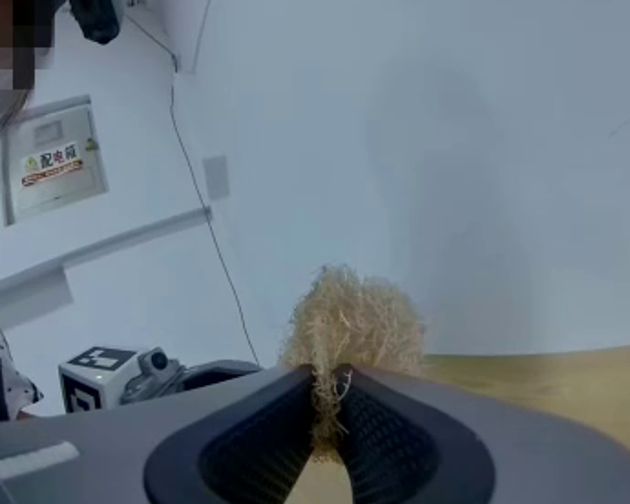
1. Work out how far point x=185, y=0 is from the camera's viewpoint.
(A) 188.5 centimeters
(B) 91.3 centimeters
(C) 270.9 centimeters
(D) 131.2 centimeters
B
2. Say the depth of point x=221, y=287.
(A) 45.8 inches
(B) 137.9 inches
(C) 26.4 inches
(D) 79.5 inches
A
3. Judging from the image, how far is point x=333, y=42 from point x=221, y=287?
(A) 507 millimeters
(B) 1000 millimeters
B
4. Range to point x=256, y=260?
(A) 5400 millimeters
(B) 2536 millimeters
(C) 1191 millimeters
C
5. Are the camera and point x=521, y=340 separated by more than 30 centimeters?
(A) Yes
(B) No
A
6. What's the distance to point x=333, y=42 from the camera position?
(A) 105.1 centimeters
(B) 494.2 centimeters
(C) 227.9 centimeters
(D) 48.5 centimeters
D
